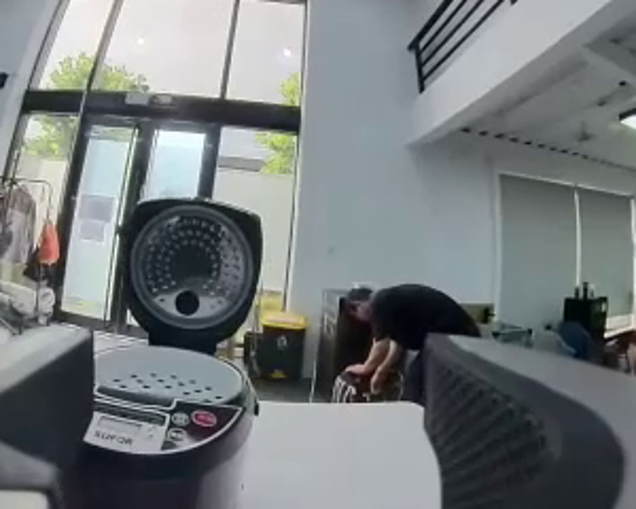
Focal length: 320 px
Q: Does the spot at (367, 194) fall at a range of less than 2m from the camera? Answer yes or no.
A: No
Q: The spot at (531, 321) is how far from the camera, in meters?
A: 3.69m
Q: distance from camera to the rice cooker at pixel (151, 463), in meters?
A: 0.23m
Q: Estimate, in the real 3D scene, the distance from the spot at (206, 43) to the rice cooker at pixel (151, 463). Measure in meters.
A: 4.09m
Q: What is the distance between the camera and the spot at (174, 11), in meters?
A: 3.00m
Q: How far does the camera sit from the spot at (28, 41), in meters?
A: 2.29m
